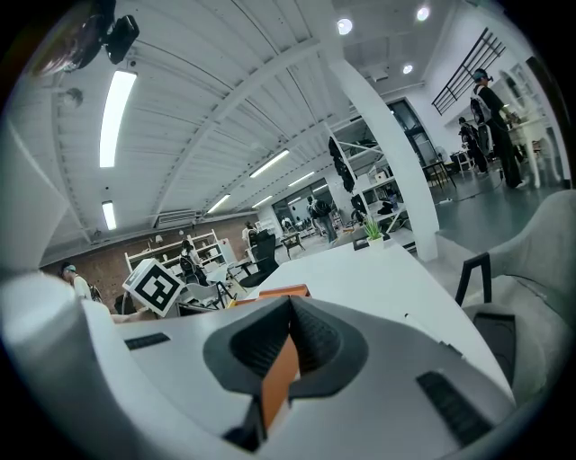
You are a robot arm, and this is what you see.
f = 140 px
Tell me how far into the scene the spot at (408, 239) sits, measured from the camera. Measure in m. around 1.58 meters
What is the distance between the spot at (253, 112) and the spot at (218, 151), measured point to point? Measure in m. around 1.12 meters
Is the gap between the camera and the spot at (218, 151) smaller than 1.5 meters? no
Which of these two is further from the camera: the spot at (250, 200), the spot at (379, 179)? the spot at (250, 200)
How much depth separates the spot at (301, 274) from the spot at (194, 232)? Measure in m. around 3.62 meters
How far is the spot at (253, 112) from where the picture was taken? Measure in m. around 1.87 meters
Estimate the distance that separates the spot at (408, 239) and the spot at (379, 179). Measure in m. around 0.95 meters
